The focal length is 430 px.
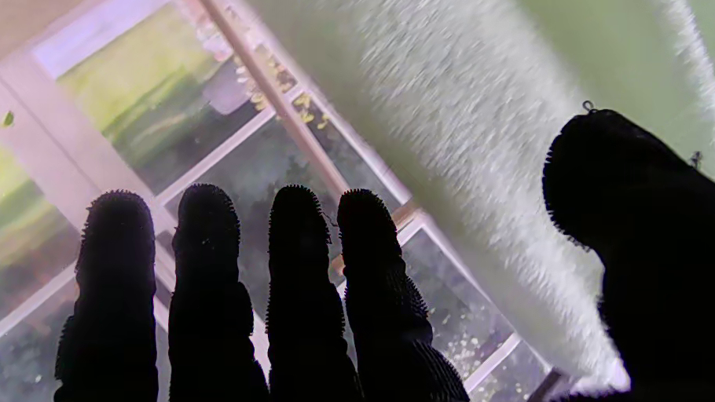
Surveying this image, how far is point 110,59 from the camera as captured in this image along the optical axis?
46.6 centimetres

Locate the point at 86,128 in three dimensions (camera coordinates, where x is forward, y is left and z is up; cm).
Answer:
(46.0, 30.4, 8.2)

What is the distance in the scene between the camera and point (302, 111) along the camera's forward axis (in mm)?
504

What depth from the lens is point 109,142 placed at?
465 millimetres

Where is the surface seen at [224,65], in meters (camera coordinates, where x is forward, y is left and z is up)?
(0.492, 0.158, 0.161)

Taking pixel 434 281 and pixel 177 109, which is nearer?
pixel 177 109

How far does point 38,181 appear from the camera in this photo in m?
0.449

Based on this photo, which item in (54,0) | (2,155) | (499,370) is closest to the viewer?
(54,0)

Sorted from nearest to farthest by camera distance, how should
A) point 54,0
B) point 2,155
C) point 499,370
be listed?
point 54,0, point 2,155, point 499,370

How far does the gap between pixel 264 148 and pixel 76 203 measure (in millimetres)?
214

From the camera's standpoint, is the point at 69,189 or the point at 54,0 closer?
the point at 54,0

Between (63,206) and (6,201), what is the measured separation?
0.057 meters

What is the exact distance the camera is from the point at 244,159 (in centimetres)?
49.2

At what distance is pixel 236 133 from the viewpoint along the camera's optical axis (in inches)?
19.32

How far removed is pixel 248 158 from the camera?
492 millimetres

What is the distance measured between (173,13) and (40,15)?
0.135m

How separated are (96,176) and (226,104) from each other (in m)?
0.164

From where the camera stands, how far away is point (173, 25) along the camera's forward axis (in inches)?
18.98

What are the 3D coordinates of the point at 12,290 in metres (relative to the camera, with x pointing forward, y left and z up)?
(0.441, 0.367, -0.095)

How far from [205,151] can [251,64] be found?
0.507ft

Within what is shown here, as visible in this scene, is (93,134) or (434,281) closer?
(93,134)

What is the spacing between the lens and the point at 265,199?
496 millimetres

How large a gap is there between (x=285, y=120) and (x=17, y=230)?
32.3 centimetres
